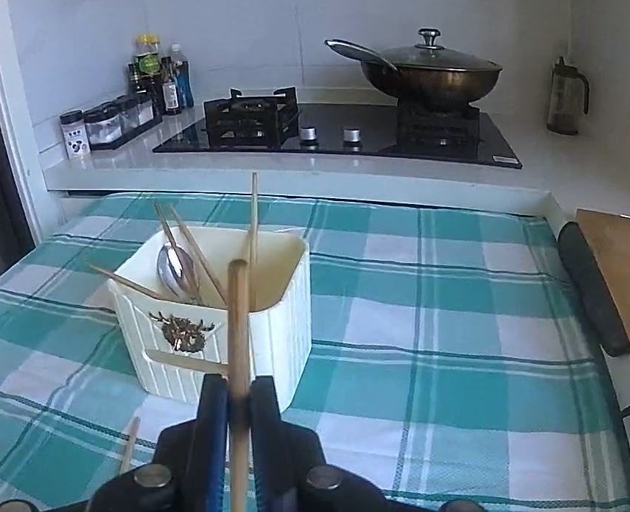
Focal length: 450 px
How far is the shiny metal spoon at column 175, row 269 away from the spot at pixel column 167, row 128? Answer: 30.8 inches
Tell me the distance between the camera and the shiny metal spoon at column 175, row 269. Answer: 17.3 inches
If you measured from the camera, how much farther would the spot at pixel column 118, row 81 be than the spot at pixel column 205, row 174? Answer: 12.1 inches
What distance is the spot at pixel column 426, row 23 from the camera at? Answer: 43.4 inches
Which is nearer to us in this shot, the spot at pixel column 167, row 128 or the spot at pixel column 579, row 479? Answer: the spot at pixel column 579, row 479
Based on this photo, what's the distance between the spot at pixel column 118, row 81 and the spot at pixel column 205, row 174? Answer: 22.5 inches
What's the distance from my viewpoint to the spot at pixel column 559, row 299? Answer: 20.7 inches
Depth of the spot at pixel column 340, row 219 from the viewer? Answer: 28.8 inches
